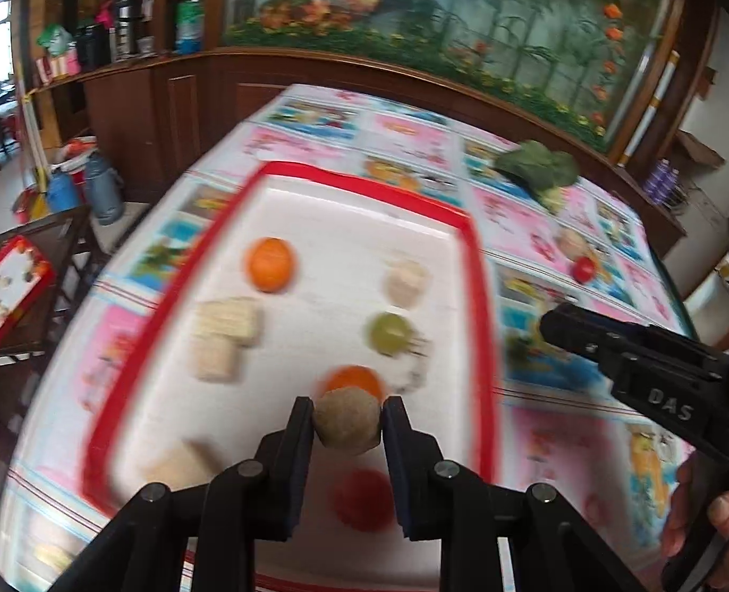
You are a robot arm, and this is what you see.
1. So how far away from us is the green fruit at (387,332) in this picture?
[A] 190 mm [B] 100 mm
[A]
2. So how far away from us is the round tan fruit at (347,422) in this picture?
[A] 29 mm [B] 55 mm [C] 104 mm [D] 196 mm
[C]
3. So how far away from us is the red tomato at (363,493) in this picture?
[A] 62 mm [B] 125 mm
[B]
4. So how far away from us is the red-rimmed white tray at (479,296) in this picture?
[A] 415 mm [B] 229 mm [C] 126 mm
[B]
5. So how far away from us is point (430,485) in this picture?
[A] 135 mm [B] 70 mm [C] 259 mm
[B]
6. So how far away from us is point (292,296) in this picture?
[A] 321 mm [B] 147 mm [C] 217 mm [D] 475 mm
[C]
